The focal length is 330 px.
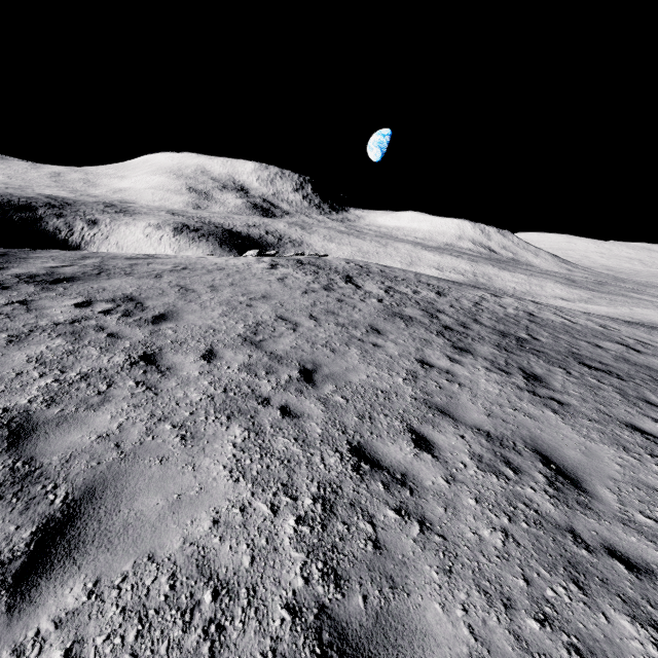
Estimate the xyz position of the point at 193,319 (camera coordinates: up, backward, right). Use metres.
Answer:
(0.24, -8.13, -3.34)

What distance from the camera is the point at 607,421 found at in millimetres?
6422

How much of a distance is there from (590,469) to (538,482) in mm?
1168

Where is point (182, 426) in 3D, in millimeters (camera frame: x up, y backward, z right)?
(-1250, -4234, -1886)

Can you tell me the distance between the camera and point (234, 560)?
2684 millimetres

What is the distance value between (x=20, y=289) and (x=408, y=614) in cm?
1050

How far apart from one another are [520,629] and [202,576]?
249 cm

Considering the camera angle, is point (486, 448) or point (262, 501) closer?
point (262, 501)

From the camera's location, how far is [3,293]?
770cm

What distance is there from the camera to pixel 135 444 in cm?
379

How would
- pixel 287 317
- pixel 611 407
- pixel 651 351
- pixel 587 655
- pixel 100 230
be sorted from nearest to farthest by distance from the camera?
pixel 587 655, pixel 611 407, pixel 287 317, pixel 651 351, pixel 100 230

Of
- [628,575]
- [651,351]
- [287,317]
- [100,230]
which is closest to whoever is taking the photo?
[628,575]

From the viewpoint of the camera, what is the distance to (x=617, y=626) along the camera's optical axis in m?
2.68

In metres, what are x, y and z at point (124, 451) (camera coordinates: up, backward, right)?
(-1.37, -3.66, -2.27)

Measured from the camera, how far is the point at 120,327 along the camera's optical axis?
6.93 metres

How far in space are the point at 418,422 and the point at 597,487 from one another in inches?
94.9

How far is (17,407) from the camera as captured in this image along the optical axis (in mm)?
4062

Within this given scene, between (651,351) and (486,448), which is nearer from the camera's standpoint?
(486,448)

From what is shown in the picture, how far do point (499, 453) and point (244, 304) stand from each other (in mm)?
7771

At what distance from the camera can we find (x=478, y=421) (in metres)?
5.60

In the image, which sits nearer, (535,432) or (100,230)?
(535,432)

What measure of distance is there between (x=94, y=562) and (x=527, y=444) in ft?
18.3

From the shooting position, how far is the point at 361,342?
848 centimetres
